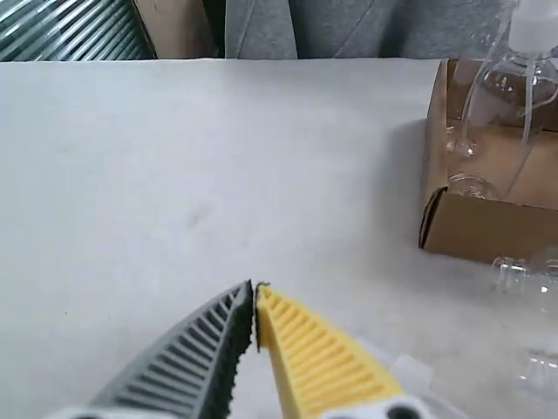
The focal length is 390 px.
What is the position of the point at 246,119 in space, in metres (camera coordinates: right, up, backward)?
(-0.029, 0.078, -0.334)

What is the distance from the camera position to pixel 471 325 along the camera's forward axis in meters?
0.203

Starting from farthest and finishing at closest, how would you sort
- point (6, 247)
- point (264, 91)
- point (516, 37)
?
1. point (264, 91)
2. point (6, 247)
3. point (516, 37)

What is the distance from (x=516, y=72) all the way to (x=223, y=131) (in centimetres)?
20.7

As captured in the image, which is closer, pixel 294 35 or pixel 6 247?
pixel 6 247

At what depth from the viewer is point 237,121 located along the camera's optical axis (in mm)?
333

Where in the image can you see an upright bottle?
[510,78]

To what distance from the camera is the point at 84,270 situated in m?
0.239

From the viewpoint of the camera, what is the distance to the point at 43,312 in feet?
0.727

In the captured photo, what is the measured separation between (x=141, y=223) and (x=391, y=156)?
0.602ft

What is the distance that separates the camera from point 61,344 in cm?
20.8

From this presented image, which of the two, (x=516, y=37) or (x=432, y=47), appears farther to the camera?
(x=432, y=47)

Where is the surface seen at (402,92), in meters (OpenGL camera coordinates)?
(0.108, 0.104, -0.348)

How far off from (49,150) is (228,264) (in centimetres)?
19.5

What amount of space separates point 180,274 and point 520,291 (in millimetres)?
191

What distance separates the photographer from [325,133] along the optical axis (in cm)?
31.5

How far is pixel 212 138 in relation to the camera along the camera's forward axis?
1.046 ft

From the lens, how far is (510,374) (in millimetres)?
186
